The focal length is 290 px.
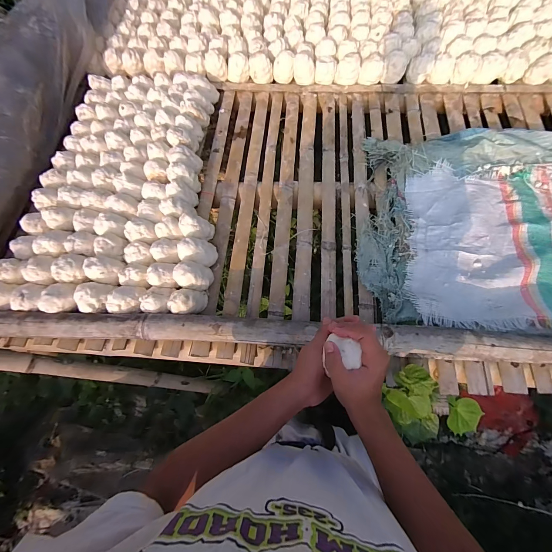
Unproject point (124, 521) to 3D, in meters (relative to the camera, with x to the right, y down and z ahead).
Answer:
(-0.148, 0.240, 0.285)

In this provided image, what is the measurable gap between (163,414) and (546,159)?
1.614m

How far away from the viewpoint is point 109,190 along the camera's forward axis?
2.669 feet

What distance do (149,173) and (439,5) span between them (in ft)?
4.073

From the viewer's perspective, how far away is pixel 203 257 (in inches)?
28.96

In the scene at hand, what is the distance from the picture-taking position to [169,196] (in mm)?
795

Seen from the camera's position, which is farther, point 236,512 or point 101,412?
point 101,412

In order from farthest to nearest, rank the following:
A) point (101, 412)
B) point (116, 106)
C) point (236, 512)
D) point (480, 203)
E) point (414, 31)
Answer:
point (101, 412) > point (414, 31) > point (116, 106) > point (480, 203) > point (236, 512)

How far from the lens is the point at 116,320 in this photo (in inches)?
25.21

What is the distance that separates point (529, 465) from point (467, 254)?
104.3 cm

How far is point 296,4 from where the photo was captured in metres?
1.139

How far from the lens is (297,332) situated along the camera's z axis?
0.631 metres

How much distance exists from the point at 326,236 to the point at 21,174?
838 mm

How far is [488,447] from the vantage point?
1198mm

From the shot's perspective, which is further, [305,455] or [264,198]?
[264,198]

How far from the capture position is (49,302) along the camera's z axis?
64.6 cm

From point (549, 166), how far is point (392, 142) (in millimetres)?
447

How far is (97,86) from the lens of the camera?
0.972 meters

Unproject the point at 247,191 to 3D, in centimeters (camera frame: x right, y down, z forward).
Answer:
(-8.8, -25.7, 88.7)

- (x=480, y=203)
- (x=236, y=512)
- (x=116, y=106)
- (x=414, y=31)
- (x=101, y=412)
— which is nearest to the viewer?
(x=236, y=512)

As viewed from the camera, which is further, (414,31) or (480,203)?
(414,31)

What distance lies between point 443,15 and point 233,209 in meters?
1.076

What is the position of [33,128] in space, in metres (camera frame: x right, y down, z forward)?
(-0.699, -0.426, 0.843)
